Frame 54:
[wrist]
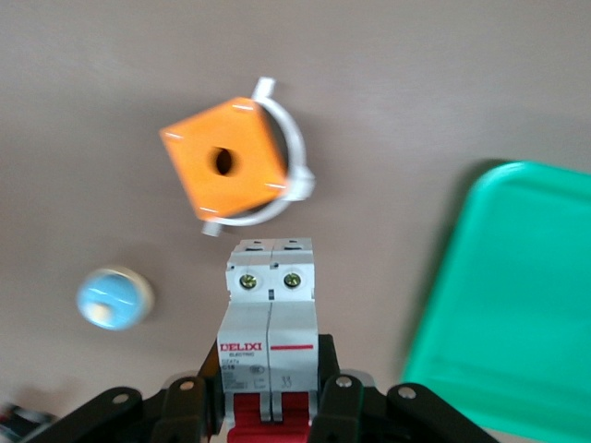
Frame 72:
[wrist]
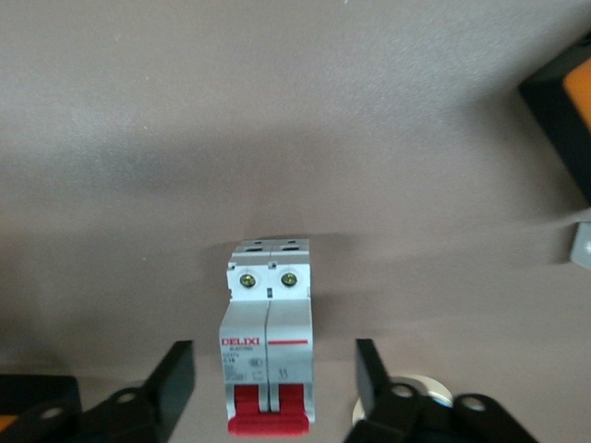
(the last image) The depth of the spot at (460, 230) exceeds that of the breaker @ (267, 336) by five centimetres.
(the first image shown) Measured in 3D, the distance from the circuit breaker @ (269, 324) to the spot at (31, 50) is thirty-six centimetres.
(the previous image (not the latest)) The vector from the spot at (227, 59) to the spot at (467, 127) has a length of twenty-two centimetres.
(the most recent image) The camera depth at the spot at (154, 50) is seventeen centimetres.
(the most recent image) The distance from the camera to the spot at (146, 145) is eighteen centimetres.
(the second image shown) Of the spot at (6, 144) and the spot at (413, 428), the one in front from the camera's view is the spot at (413, 428).
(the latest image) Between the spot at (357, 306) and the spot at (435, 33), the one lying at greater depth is the spot at (357, 306).
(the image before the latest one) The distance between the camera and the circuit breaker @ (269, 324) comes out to thirteen centimetres.
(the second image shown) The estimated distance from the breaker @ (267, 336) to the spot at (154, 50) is fourteen centimetres.
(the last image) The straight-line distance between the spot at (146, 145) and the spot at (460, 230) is seventeen centimetres.
